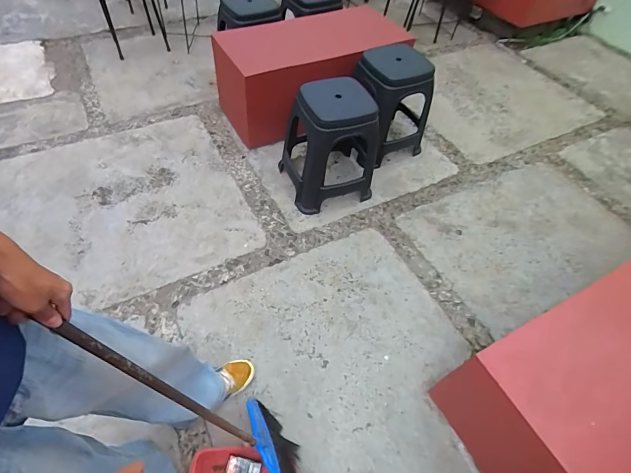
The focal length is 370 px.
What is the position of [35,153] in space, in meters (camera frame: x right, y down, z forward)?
(-1.384, -0.412, 1.720)

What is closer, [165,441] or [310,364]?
[165,441]

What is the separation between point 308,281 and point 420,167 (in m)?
0.870

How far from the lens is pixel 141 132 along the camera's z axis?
6.171 ft

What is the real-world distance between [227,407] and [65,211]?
110.5 cm

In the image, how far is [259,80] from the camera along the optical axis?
154.8cm

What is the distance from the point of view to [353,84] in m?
1.404

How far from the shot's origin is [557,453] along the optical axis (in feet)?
2.864

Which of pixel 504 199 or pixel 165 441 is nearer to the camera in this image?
pixel 165 441

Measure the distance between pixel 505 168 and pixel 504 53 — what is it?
3.533 feet

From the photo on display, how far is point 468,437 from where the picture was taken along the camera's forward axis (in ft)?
3.661

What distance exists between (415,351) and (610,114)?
185.5 centimetres

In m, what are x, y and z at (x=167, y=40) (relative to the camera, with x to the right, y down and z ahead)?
(-1.032, -1.358, 2.450)

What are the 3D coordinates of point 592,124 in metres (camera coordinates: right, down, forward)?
(1.468, -0.599, 2.040)

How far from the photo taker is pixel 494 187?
5.833 ft

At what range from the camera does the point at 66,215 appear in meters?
1.519

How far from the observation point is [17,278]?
0.378 meters

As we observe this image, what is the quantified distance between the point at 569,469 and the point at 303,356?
0.733 m

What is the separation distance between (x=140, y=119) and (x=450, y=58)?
77.96 inches

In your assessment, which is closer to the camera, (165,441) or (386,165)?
(165,441)

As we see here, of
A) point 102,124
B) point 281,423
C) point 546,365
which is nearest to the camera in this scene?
point 546,365

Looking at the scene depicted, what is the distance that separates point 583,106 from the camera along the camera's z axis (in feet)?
6.875

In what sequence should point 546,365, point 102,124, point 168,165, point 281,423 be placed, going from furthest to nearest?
1. point 102,124
2. point 168,165
3. point 281,423
4. point 546,365
